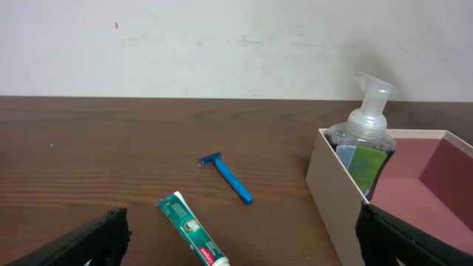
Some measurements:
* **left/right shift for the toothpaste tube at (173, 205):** 8.0 cm to the left
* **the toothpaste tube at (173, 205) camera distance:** 29.9 cm
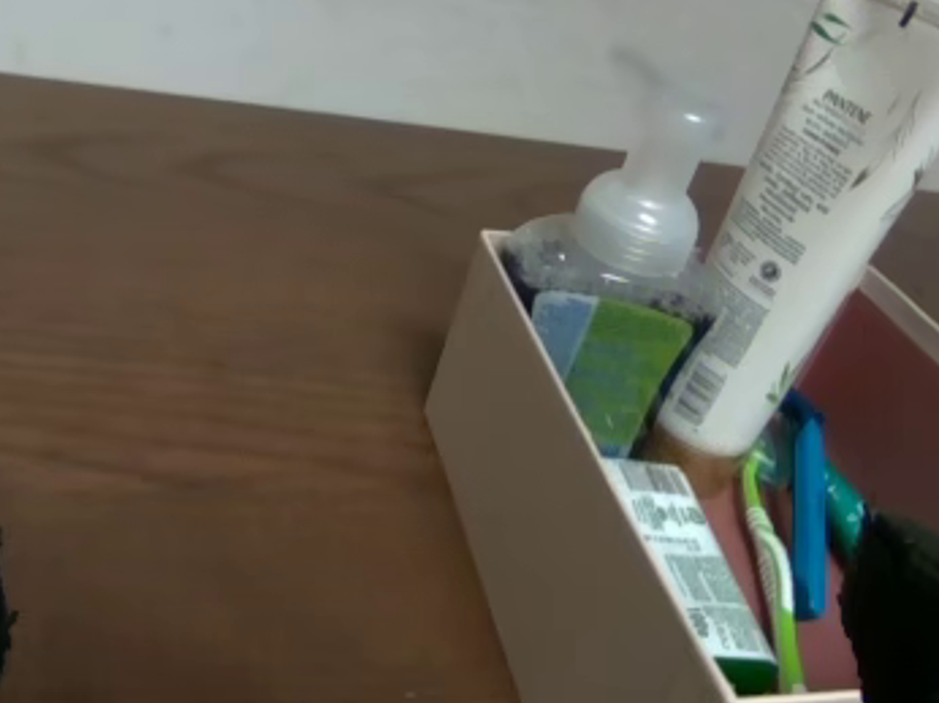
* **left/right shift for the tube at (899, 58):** 16.1 cm to the right
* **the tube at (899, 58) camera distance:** 28.5 cm
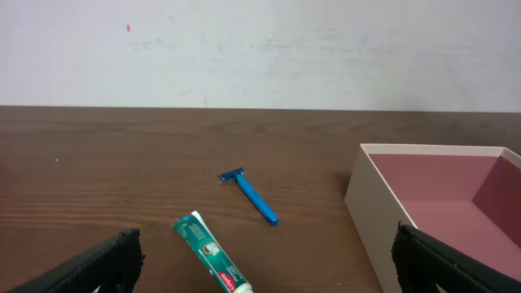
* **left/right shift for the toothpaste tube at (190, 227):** 8.0 cm to the left
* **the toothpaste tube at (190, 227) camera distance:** 29.8 cm
